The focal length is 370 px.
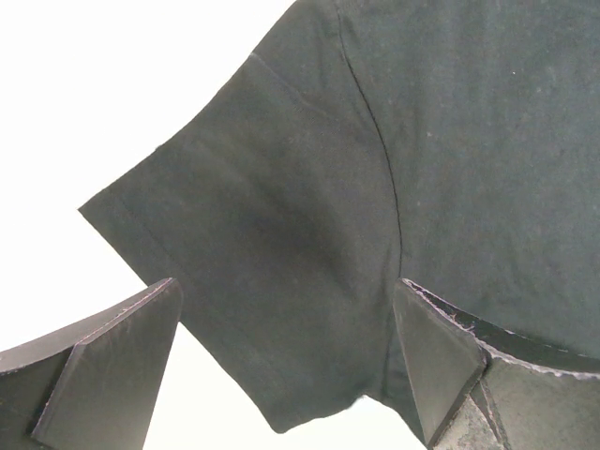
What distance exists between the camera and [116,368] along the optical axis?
0.317ft

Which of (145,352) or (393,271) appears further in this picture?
(393,271)

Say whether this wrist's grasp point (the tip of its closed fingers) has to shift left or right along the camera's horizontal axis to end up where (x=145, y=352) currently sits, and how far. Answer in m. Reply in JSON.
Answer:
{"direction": "left", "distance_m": 0.042}

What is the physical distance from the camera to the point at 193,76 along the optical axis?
18.5 cm

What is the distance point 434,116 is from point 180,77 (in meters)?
0.140

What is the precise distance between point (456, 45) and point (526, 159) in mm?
81

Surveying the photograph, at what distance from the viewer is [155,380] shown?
12.2 cm

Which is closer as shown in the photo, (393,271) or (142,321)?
(142,321)

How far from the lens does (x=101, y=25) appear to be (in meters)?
0.176

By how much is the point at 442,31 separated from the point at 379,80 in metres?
0.045

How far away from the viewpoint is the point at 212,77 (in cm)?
18.7

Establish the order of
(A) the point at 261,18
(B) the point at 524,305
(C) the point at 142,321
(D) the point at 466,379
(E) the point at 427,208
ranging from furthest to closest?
(B) the point at 524,305 > (E) the point at 427,208 > (A) the point at 261,18 > (C) the point at 142,321 > (D) the point at 466,379

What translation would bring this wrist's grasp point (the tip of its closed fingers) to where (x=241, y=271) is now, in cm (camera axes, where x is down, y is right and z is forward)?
(0.0, -2.8, 5.6)

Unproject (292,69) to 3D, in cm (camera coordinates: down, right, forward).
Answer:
(-8.3, -0.7, 19.2)

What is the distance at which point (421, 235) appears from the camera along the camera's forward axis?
217mm

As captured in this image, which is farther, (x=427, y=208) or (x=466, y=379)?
(x=427, y=208)

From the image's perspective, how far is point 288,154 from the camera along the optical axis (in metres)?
0.198

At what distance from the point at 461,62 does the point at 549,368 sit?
193 millimetres

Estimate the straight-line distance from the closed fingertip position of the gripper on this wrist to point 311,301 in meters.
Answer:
0.068

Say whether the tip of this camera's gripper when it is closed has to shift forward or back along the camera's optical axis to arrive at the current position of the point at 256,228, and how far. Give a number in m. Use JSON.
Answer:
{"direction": "forward", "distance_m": 0.053}

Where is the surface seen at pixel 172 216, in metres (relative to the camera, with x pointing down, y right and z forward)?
(-0.006, -0.071, 0.194)

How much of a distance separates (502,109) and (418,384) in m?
0.174

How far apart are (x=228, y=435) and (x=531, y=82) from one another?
0.909 feet

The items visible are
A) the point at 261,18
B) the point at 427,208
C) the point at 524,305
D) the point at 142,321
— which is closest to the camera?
the point at 142,321

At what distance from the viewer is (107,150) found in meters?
0.184

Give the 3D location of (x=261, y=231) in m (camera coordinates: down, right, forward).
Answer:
(0.002, -0.025, 0.202)

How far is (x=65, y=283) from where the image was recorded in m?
0.190
